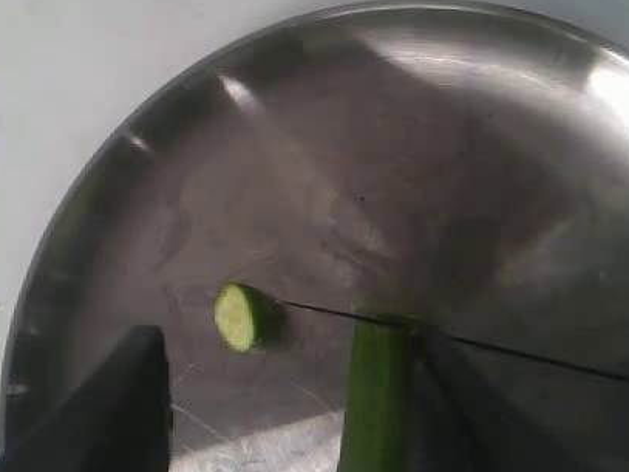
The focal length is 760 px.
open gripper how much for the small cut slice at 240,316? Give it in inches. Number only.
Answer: 0.9
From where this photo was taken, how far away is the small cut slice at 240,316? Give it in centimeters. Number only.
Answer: 24.6
